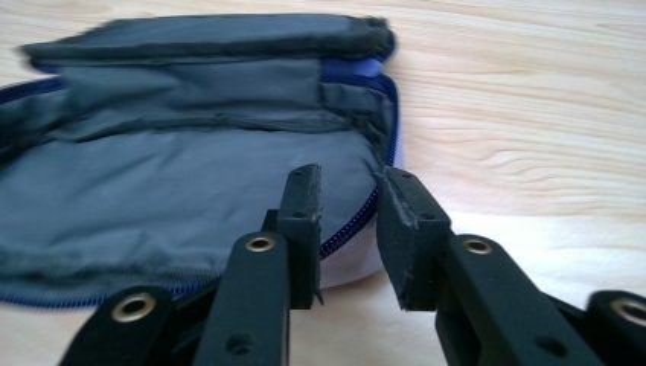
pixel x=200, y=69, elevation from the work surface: 0.027 m
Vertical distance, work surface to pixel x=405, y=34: 0.000 m
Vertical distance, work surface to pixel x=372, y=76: 0.018 m
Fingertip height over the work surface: 0.044 m
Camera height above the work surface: 0.141 m
